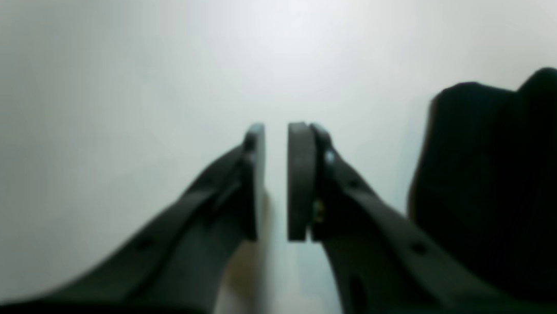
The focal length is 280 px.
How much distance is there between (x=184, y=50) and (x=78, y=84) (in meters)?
0.06

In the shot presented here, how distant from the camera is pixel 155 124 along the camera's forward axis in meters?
0.15

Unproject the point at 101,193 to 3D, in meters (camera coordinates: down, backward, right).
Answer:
(0.019, -0.146, -0.092)

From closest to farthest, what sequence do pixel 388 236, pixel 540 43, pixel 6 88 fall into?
pixel 388 236
pixel 6 88
pixel 540 43

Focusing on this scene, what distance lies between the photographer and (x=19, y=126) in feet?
0.46

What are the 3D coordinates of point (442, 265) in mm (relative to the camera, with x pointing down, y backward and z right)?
(22, -57, 34)

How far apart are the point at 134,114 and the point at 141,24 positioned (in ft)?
0.15

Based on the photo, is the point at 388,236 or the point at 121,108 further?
the point at 121,108

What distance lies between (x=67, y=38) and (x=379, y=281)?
0.579 feet

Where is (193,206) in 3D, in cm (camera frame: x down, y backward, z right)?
(1.3, -7.4, -2.2)

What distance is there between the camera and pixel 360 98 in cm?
16.4

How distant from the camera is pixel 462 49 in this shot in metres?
0.17

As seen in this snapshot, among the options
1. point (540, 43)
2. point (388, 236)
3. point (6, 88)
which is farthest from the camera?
point (540, 43)

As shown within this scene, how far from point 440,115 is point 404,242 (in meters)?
0.13

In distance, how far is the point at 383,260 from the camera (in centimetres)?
6.3

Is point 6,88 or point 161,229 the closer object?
point 161,229

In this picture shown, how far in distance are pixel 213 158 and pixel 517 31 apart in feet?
0.68

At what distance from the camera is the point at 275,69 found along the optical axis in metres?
0.16

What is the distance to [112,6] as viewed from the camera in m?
0.14

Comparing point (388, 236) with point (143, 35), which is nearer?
point (388, 236)

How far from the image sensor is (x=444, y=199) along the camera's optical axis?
16.3 cm

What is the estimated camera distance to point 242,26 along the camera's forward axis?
0.504 feet

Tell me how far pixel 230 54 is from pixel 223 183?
0.09 meters
